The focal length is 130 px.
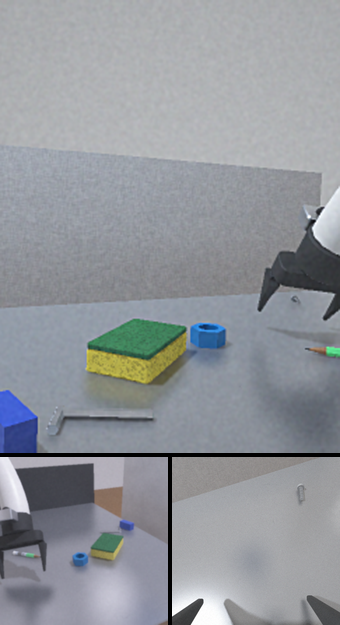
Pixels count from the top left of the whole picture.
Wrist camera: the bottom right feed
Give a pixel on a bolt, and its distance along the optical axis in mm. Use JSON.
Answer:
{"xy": [300, 489], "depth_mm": 206}

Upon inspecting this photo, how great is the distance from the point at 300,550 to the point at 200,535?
147 millimetres

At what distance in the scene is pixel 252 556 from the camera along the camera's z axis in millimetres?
163

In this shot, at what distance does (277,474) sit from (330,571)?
20.2cm

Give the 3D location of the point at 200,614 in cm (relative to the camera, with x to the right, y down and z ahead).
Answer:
(-5.9, 7.8, 13.4)

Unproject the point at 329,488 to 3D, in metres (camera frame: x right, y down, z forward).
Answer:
(0.123, -0.087, 0.211)

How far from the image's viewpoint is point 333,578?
0.137 metres

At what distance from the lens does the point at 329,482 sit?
0.721 ft

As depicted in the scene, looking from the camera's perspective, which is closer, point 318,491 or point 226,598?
point 226,598

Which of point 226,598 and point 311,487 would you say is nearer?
point 226,598

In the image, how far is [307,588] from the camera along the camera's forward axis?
0.135 m

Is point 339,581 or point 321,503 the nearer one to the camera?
point 339,581

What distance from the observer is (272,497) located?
0.216m

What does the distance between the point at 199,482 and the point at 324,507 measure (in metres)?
0.474

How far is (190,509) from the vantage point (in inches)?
8.87

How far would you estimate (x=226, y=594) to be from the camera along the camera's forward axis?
14.2 centimetres

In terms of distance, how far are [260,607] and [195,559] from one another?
10.5 cm

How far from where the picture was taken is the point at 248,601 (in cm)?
13.5
